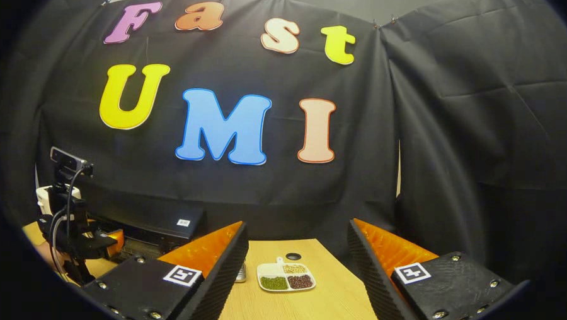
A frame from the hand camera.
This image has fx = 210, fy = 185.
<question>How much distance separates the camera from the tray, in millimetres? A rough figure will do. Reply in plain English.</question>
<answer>The tray sits about 492 millimeters away.</answer>
